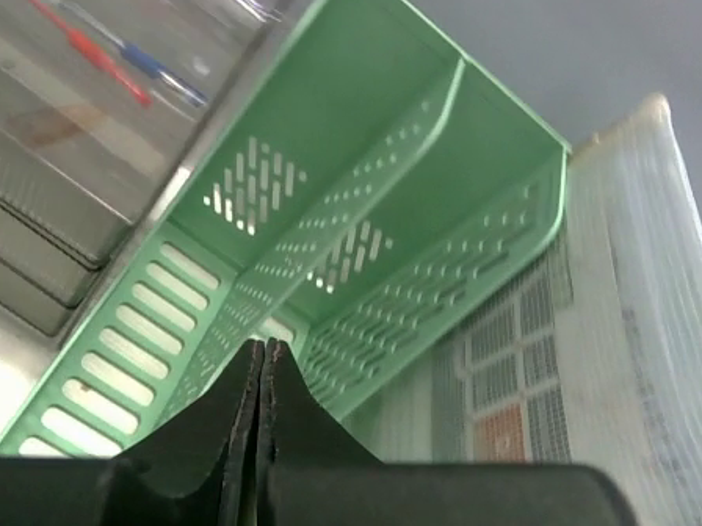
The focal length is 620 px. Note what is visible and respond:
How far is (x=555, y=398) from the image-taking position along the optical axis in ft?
0.914

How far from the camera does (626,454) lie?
239mm

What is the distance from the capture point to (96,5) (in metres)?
0.408

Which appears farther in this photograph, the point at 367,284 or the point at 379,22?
the point at 367,284

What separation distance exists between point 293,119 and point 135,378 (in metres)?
0.212

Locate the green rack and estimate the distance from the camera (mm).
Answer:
[387,187], 311 mm

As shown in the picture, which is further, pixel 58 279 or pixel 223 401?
pixel 58 279

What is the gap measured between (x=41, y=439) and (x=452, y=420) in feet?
0.831

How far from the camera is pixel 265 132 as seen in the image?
0.412m

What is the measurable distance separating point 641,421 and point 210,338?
29.6 centimetres

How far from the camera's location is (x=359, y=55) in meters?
0.358

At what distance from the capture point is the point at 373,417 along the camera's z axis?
39.2 centimetres

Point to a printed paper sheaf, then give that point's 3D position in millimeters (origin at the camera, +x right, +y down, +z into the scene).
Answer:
(668, 373), at (117, 41, 237)

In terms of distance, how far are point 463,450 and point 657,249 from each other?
0.437 ft

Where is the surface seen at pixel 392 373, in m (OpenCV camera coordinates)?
(0.023, 0.065, 0.360)

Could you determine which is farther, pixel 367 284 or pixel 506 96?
pixel 367 284

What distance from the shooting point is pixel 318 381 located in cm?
44.9

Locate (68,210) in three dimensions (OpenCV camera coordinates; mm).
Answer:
(-147, -27, 307)

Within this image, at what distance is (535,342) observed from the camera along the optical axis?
303 mm
